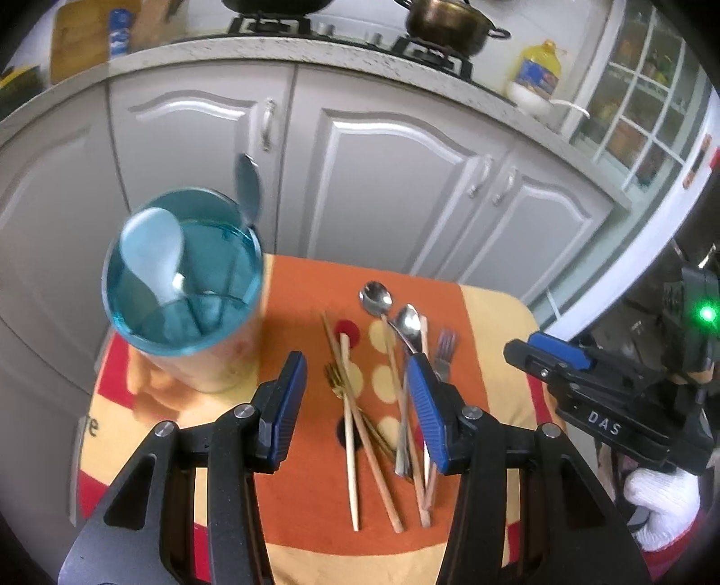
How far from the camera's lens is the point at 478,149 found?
0.469 m

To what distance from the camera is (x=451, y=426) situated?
0.241 feet

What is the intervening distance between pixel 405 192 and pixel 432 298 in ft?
0.989

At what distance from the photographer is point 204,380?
0.185 meters

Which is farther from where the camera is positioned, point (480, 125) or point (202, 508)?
point (480, 125)

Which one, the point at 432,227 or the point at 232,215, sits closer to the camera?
the point at 232,215

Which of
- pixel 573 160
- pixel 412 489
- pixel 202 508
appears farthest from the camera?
pixel 573 160

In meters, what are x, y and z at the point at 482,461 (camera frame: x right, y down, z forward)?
(0.033, 0.043, 0.057)

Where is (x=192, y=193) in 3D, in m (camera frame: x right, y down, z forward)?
(-0.126, -0.078, 0.178)

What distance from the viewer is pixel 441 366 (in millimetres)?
299

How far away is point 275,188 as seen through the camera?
55.6cm

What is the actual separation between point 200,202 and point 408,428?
0.892 feet

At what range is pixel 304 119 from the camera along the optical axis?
0.437m

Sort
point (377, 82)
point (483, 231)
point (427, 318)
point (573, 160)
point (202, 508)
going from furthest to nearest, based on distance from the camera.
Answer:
point (483, 231), point (573, 160), point (377, 82), point (427, 318), point (202, 508)

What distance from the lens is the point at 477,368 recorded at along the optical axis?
12.26 inches

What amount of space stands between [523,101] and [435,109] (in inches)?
14.07

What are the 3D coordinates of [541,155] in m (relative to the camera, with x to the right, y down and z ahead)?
(0.409, -0.306, 0.453)

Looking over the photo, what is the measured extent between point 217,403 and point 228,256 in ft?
0.442

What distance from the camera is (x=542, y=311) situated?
0.890 m

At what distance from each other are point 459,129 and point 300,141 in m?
0.308

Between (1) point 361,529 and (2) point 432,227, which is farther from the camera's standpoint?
(2) point 432,227

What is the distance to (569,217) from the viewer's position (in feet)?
1.880

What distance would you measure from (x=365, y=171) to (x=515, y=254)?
0.491 metres
